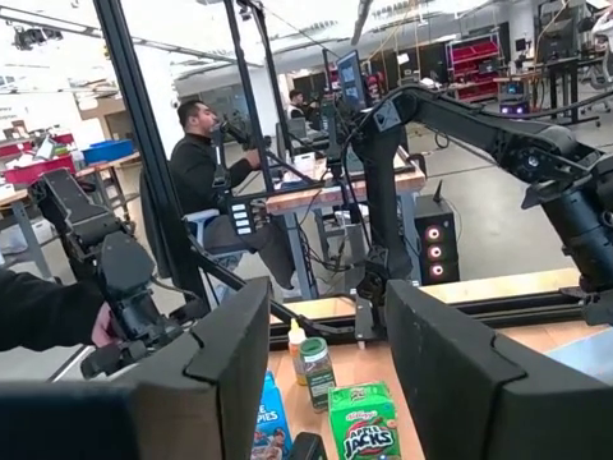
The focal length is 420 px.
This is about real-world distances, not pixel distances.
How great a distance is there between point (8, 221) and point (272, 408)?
3.82 meters

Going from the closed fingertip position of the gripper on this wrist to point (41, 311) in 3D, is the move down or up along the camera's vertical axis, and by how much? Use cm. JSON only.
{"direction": "down", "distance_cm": 7.4}

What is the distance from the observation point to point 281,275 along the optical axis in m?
2.48

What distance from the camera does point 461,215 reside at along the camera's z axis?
3.74 metres

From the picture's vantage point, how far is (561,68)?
537.6 cm

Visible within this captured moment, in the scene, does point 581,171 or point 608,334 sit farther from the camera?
point 608,334

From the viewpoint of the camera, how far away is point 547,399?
0.174ft

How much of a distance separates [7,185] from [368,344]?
13.409ft

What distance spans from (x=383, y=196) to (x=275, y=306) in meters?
0.30

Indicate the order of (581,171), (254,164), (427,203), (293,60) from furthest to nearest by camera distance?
(293,60)
(427,203)
(254,164)
(581,171)

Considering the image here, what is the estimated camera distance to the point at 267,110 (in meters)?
3.98

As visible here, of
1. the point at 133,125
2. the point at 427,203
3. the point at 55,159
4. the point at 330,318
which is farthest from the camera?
the point at 55,159

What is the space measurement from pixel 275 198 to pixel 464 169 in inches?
140.86

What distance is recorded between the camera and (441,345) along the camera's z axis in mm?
76

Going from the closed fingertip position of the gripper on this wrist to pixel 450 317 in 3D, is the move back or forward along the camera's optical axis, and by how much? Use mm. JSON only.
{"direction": "back", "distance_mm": 28}

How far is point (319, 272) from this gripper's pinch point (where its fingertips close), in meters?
2.38

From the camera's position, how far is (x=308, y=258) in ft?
7.14

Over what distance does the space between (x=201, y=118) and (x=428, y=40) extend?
3902 mm

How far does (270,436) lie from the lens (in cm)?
54.5

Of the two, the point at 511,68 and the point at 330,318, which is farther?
the point at 511,68

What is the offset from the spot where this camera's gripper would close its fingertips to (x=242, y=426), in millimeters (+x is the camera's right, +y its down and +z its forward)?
(-19, 18, -34)

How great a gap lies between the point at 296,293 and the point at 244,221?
54.1 cm

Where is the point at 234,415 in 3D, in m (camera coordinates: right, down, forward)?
(-0.012, 0.031, 0.068)

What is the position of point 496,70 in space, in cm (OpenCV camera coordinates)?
(251.1, -210.9, 554.5)

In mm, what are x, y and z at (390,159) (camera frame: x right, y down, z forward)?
(135, -115, 679)

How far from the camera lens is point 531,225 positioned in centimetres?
324.0

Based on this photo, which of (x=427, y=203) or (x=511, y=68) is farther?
(x=511, y=68)
